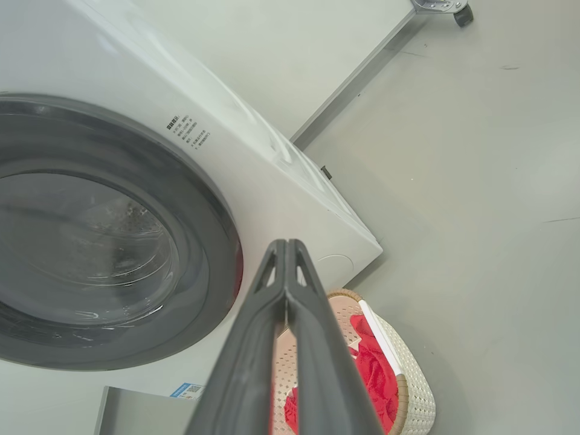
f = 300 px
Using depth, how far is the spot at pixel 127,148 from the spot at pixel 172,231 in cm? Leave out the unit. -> 13.0
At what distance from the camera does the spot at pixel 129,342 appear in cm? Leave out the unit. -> 53.8
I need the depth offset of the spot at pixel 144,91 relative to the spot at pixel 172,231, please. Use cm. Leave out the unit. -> -8.4
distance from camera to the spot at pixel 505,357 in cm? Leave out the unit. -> 37.5
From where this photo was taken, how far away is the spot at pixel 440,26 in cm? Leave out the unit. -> 91.7
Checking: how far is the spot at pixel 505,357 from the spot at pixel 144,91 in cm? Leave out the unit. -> 57.0
